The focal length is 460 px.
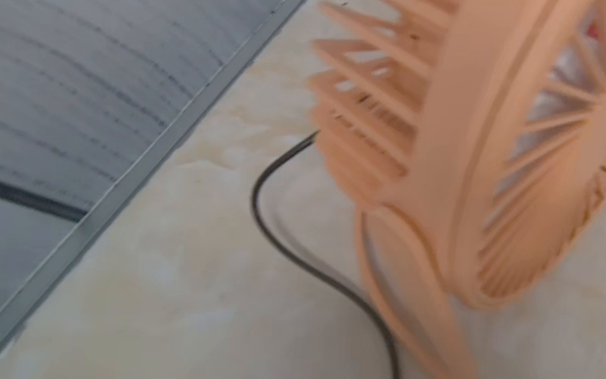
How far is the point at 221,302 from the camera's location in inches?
7.55

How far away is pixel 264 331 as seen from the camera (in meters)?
0.18

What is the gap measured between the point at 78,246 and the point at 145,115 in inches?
2.75

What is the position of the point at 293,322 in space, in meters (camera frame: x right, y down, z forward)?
(-0.001, 0.047, 0.182)

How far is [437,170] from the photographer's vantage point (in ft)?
0.29

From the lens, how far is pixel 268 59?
26.3 centimetres

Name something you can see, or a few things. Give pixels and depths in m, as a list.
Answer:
- small orange fan (531, 49): 0.072 m

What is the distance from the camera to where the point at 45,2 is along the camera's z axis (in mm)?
219

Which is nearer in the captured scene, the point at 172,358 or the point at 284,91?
the point at 172,358

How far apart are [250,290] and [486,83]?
138mm

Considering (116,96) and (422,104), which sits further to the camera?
(116,96)

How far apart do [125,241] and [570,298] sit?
0.18 metres

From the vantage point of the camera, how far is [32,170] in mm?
235

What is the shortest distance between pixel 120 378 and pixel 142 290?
0.03 m

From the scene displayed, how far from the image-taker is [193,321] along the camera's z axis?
0.19m

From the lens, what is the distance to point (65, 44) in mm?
229

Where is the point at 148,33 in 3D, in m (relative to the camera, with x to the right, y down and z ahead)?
(-0.072, -0.072, 0.255)

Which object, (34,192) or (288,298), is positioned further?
(34,192)
